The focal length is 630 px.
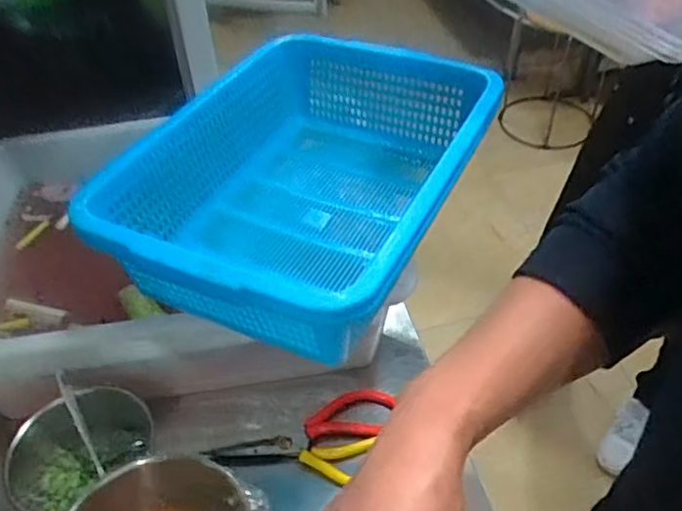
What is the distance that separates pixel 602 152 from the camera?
99.5cm

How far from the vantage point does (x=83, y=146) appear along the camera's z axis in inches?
33.46

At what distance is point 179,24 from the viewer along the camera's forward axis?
2.576 ft

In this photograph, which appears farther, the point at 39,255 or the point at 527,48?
the point at 527,48

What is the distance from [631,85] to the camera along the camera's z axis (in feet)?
2.982

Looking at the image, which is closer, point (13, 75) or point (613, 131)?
point (13, 75)

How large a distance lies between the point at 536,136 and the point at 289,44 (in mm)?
1993

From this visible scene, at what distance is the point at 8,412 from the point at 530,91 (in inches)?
97.22

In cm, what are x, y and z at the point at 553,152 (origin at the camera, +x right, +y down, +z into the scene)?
(84.2, -41.0, 248.6)

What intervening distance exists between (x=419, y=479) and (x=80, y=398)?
0.404 metres

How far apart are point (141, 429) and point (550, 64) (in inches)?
97.11

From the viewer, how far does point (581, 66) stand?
2590 millimetres

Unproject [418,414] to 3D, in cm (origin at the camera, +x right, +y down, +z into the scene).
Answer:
(4.4, 9.1, 35.6)

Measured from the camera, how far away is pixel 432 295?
1940 millimetres

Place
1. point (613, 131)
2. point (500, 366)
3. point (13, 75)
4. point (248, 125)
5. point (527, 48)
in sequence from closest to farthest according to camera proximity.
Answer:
point (500, 366)
point (248, 125)
point (13, 75)
point (613, 131)
point (527, 48)

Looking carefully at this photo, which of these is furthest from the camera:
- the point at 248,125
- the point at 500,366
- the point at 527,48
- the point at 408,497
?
the point at 527,48

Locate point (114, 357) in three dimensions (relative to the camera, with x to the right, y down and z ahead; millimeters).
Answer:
(-221, 100, 610)

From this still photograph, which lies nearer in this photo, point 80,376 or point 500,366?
point 500,366

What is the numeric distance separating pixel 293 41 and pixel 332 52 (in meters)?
0.046

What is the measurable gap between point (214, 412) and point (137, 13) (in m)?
0.479

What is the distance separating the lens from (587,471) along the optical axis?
4.623 feet

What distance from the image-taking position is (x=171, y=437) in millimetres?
698

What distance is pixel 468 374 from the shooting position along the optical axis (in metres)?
0.368
